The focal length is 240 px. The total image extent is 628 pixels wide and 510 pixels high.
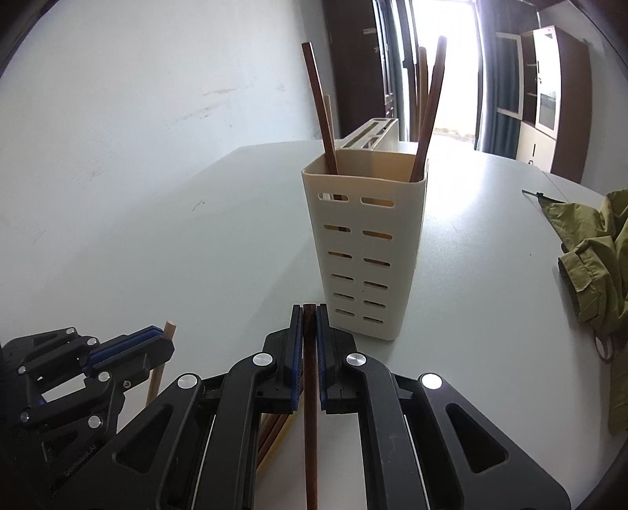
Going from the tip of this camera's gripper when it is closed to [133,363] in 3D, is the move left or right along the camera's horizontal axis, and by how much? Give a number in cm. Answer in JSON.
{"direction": "left", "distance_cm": 9.1}

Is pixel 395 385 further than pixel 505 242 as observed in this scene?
No

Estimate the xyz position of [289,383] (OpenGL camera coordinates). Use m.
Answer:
(-0.008, -0.038, -0.068)

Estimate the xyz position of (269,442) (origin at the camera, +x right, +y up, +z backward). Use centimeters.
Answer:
(-3.9, -16.0, -16.4)

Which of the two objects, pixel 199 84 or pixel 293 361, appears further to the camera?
pixel 199 84

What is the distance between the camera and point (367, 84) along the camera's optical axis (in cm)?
162.5

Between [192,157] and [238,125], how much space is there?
29.4cm

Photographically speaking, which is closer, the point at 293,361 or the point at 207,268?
the point at 293,361

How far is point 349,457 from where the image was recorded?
150 millimetres

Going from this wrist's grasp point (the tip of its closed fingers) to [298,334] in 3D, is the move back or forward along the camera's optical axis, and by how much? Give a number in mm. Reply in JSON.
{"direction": "back", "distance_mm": 35}

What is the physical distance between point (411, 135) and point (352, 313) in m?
3.14

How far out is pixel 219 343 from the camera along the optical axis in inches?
9.98

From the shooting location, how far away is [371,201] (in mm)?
150

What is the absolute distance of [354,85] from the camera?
1.67 m

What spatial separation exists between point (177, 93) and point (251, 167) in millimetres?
419

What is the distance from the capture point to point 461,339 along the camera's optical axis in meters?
0.21

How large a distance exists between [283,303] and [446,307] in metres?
0.20

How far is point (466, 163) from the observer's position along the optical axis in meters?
0.55

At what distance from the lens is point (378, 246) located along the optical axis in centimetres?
16.2

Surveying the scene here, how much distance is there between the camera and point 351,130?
1993mm

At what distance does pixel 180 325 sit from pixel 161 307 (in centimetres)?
5.8

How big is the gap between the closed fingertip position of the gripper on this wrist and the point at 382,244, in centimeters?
7.1

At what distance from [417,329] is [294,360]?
0.20 meters

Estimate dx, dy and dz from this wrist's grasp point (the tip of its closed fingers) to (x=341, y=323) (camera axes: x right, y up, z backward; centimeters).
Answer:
(2.7, -3.0, -11.1)

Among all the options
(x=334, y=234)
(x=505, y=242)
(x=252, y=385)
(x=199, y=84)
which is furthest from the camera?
(x=199, y=84)

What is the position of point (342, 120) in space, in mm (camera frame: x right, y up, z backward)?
(260, 1265, -1955)

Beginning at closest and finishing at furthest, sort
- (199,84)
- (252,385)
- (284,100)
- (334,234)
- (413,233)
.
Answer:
(252,385) → (413,233) → (334,234) → (199,84) → (284,100)
